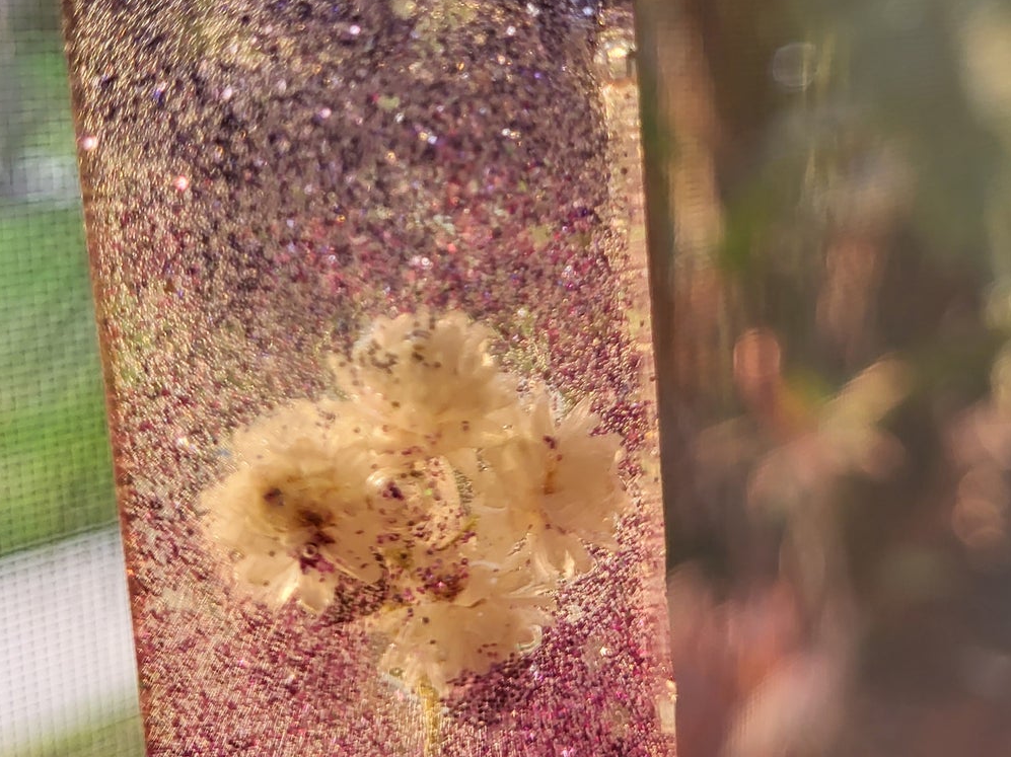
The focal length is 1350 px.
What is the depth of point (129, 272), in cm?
6.0
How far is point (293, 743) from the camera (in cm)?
6.5
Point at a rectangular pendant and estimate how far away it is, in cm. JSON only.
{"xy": [378, 357], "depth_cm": 6.2}
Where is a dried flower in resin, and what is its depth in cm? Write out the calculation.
Pixel: (421, 500)
Endpoints: (206, 500), (617, 504)
Span in the image = √((617 - 206)² + (504 - 500)²) = 411 px
Actual span ≈ 1.9 cm
Depth = focal length · actual span / span in the image = 1350 · 1.9 / 411 = 6.2 cm
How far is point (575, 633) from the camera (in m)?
0.066
